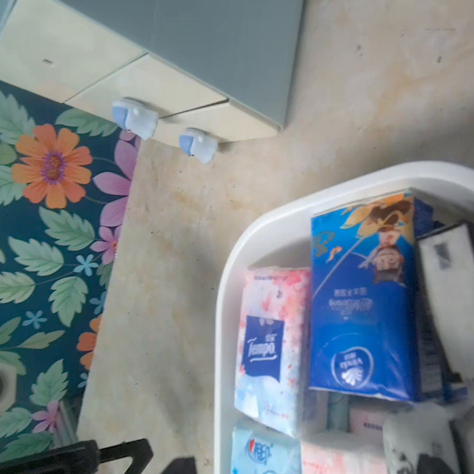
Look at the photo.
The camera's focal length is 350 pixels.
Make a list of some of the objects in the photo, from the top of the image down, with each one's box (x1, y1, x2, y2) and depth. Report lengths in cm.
blue tissue pack: [309, 192, 433, 402]; 13.5 cm
pink tissue pack: [234, 268, 327, 437]; 16.6 cm

